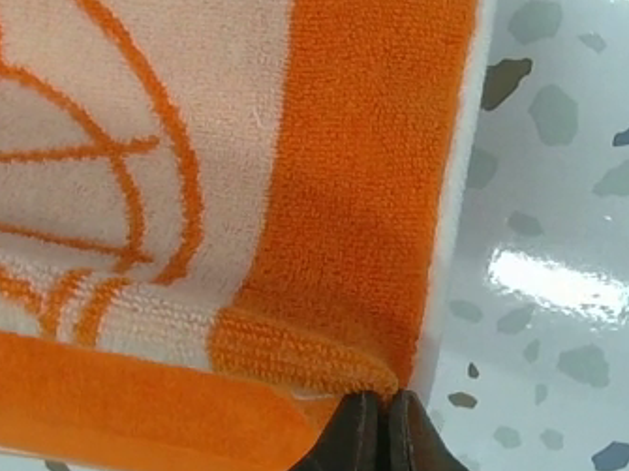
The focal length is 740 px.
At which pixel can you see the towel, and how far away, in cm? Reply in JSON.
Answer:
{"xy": [61, 139], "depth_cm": 20.6}

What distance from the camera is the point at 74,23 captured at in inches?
8.15

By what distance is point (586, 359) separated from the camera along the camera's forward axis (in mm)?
245

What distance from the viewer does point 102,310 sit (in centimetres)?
14.9

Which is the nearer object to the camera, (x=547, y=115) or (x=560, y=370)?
(x=547, y=115)

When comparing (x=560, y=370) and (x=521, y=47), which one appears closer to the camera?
(x=521, y=47)

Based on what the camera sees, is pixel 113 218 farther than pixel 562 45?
No

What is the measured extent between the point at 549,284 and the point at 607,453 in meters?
0.071

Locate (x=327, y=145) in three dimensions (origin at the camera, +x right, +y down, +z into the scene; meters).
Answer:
(0.004, -0.022, 0.189)

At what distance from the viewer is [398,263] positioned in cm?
17.5

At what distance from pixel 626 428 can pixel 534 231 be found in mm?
83

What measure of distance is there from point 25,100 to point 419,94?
106 mm

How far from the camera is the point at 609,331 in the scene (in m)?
0.241

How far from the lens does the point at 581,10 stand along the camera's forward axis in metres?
0.215

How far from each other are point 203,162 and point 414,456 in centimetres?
11.6

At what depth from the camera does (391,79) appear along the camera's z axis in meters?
0.186

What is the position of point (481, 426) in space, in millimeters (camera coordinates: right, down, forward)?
(61, 70, 260)

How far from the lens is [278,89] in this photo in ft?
0.640
